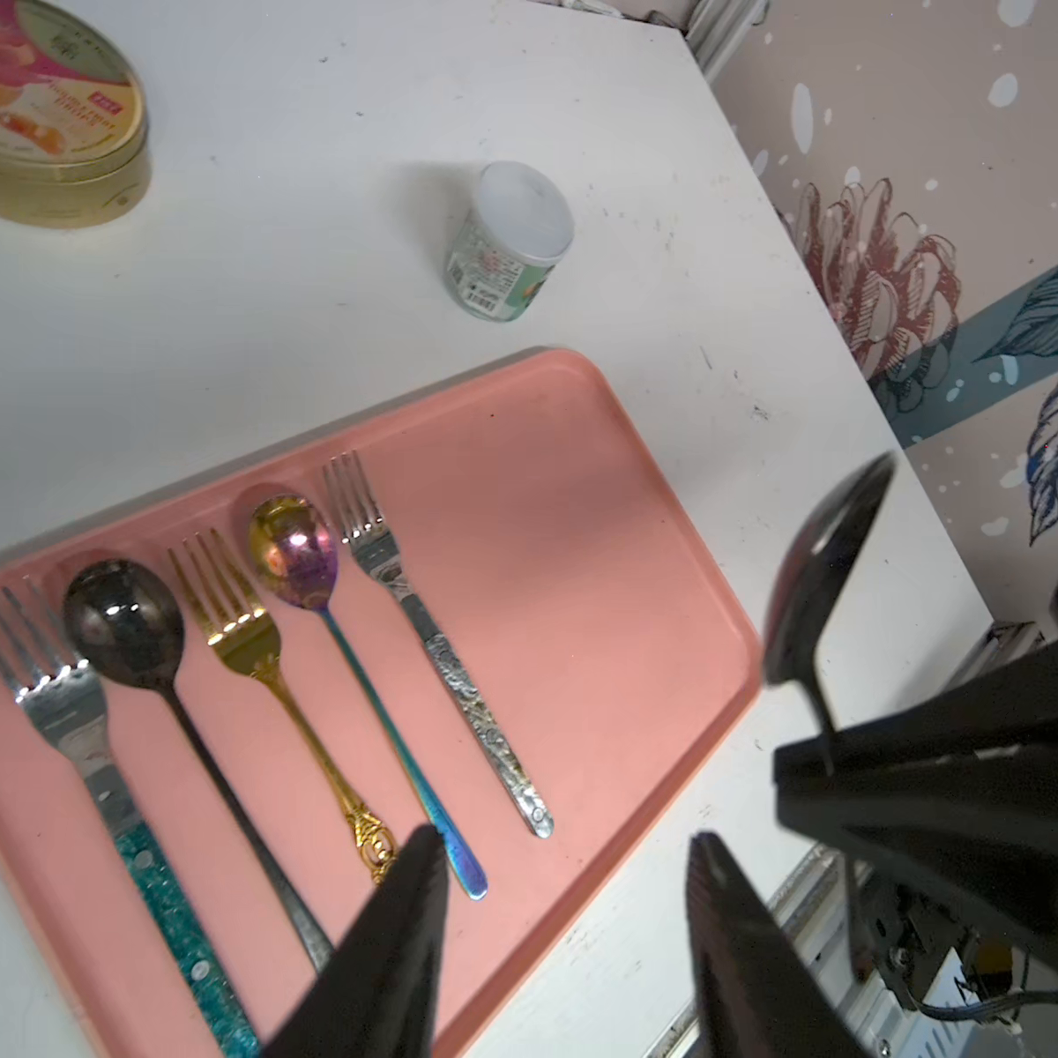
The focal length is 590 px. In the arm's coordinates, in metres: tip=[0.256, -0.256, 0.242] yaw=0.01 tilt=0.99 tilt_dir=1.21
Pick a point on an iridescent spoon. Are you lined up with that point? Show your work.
Iridescent spoon: pixel (296, 550)
Where the gripper would land if it went straight down: (338, 818)
Gap right in the picture ≈ -0.040 m
Gap up in the picture ≈ 0.110 m
Picture right, in the arm's axes = (cos(yaw), sin(yaw)) = (cos(0.01), sin(0.01)) = (1.000, 0.010)
Picture up, in the arm's axes = (-sin(yaw), cos(yaw)) = (-0.010, 1.000)
Move = gap right × picture right + gap up × picture up = -0.040 × (1.000, 0.010) + 0.110 × (-0.010, 1.000) = (-0.041, 0.110) m
Goal = tip + move = (0.256, -0.256) + (-0.041, 0.110) = (0.215, -0.146) m
Length of the move = √((-0.041)² + 0.110²) = 0.117 m
Lined up (within 0.02 m)? 0.117 ≥ 0.02, so no
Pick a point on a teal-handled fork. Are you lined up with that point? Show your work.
Teal-handled fork: pixel (58, 695)
Where the gripper would land if it went straight down: (338, 818)
Gap right in the picture ≈ -0.117 m
Gap up in the picture ≈ 0.043 m
Picture right, in the arm's axes = (cos(yaw), sin(yaw)) = (cos(0.01), sin(0.01)) = (1.000, 0.010)
Picture up, in the arm's axes = (-sin(yaw), cos(yaw)) = (-0.010, 1.000)
Move = gap right × picture right + gap up × picture up = -0.117 × (1.000, 0.010) + 0.043 × (-0.010, 1.000) = (-0.117, 0.042) m
Goal = tip + move = (0.256, -0.256) + (-0.117, 0.042) = (0.139, -0.214) m
Length of the move = √((-0.117)² + 0.042²) = 0.124 m
Lined up (within 0.02 m)? 0.124 ≥ 0.02, so no
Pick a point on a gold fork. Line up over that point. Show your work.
Gold fork: pixel (249, 632)
Where the gripper would land if it went straight down: (338, 818)
Gap right in the picture ≈ -0.052 m
Gap up in the picture ≈ 0.076 m
Picture right, in the arm's axes = (cos(yaw), sin(yaw)) = (cos(0.01), sin(0.01)) = (1.000, 0.010)
Picture up, in the arm's axes = (-sin(yaw), cos(yaw)) = (-0.010, 1.000)
Move = gap right × picture right + gap up × picture up = -0.052 × (1.000, 0.010) + 0.076 × (-0.010, 1.000) = (-0.053, 0.075) m
Goal = tip + move = (0.256, -0.256) + (-0.053, 0.075) = (0.203, -0.181) m
Length of the move = √((-0.053)² + 0.075²) = 0.092 m
Lined up before moving (within 0.02 m)? 0.092 ≥ 0.02, so no
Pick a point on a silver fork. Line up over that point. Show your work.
Silver fork: pixel (413, 614)
Where the gripper would land if it went straight down: (338, 818)
Gap right in the picture ≈ 0.024 m
Gap up in the picture ≈ 0.094 m
Picture right, in the arm's axes = (cos(yaw), sin(yaw)) = (cos(0.01), sin(0.01)) = (1.000, 0.010)
Picture up, in the arm's axes = (-sin(yaw), cos(yaw)) = (-0.010, 1.000)
Move = gap right × picture right + gap up × picture up = 0.024 × (1.000, 0.010) + 0.094 × (-0.010, 1.000) = (0.023, 0.094) m
Goal = tip + move = (0.256, -0.256) + (0.023, 0.094) = (0.279, -0.162) m
Length of the move = √(0.023² + 0.094²) = 0.097 m
Lined up before moving (within 0.02 m)? 0.097 ≥ 0.02, so no
